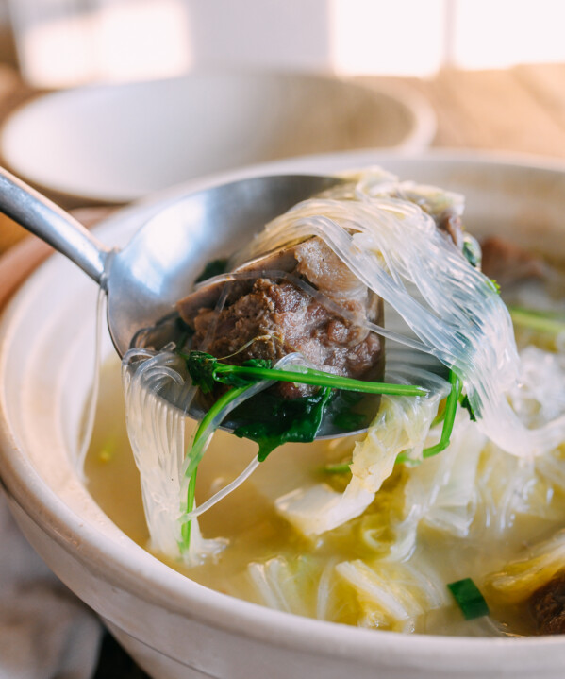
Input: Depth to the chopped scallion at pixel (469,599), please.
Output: 0.267 meters
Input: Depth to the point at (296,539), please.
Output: 0.285 meters
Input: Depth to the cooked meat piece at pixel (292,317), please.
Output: 0.259 meters
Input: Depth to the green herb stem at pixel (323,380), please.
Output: 0.248 meters
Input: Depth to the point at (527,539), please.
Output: 0.287 meters
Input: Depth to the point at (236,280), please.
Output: 0.271 meters
